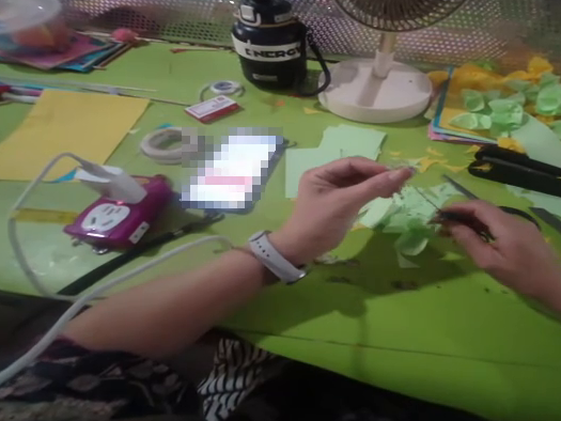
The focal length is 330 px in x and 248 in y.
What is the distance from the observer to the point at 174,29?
27.15 inches

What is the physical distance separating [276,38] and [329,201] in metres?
0.385

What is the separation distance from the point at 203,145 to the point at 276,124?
111 mm

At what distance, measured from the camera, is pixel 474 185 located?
0.391 metres

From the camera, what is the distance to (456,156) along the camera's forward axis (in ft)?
1.384

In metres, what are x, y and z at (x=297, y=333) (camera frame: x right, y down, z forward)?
(0.018, 0.139, 0.318)

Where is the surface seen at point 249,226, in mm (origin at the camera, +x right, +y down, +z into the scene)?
(-33, 22, 399)

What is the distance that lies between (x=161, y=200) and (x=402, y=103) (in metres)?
0.373

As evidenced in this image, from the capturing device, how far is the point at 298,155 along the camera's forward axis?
45.6 cm

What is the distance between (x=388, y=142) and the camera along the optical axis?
0.448 meters

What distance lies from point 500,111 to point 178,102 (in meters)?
0.505

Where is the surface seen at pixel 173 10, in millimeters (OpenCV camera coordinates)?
(-241, -589, 721)

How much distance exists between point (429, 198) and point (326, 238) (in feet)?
0.599

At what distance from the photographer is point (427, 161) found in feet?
1.381

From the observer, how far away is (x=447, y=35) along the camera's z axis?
0.535 m

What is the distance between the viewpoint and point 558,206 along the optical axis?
0.356 m

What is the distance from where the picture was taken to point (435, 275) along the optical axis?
332 millimetres
